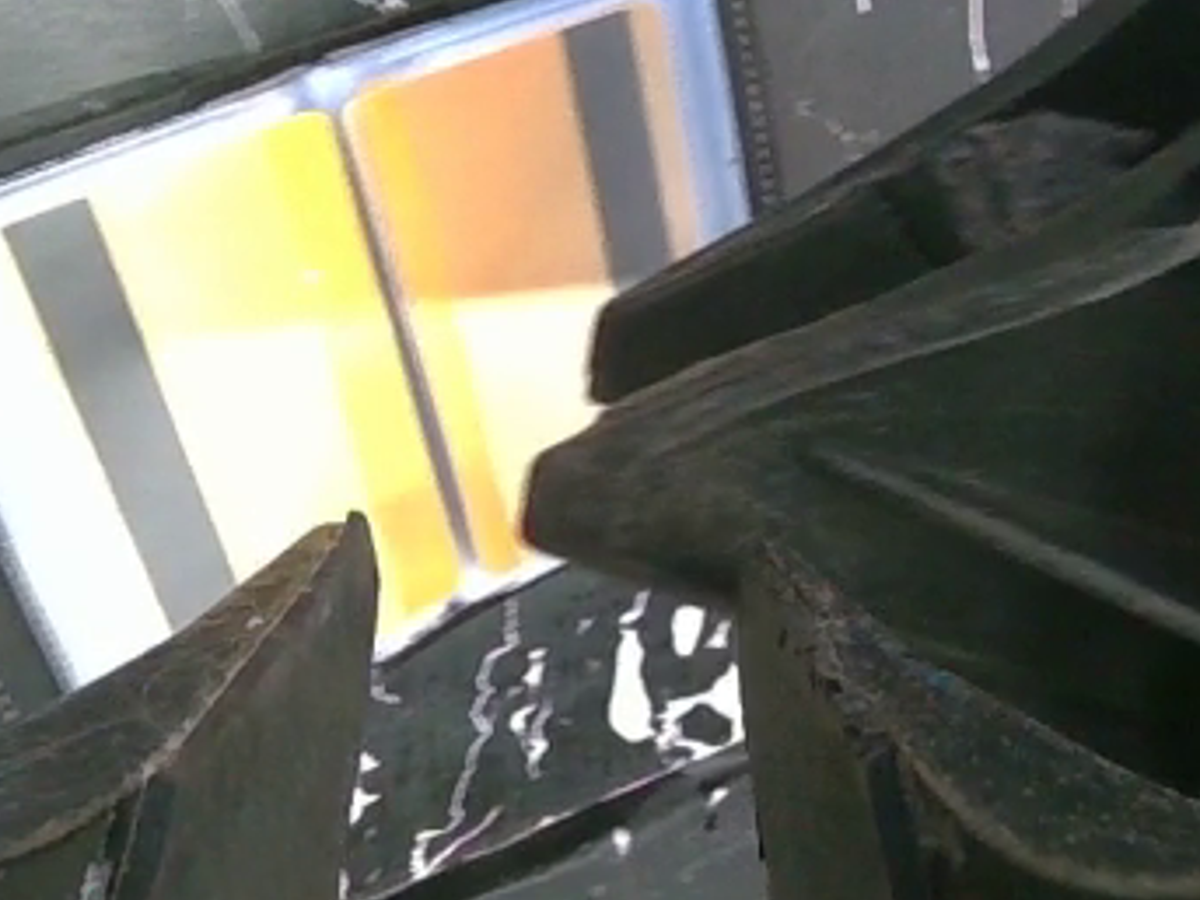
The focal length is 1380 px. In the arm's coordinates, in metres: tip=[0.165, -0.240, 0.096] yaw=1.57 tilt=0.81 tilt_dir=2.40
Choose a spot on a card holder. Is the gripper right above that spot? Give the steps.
Card holder: pixel (215, 313)
Spot straight below the gripper: (277, 394)
Offset right in the image ≈ -0.008 m
Offset up in the image ≈ 0.013 m
Image right, in the arm's axes = (cos(yaw), sin(yaw)) = (cos(1.57), sin(1.57)) = (0.001, 1.000)
Image up, in the arm's axes = (-sin(yaw), cos(yaw)) = (-1.000, 0.001)
Move = offset right · image right + offset up · image up = -0.008 · (0.001, 1.000) + 0.013 · (-1.000, 0.001) = (-0.013, -0.008) m
Target = tip + move = (0.165, -0.240) + (-0.013, -0.008) = (0.152, -0.248) m
Length of the move = √((-0.013)² + (-0.008)²) = 0.015 m
Lined up (within 0.02 m)? 0.015 < 0.02, so yes
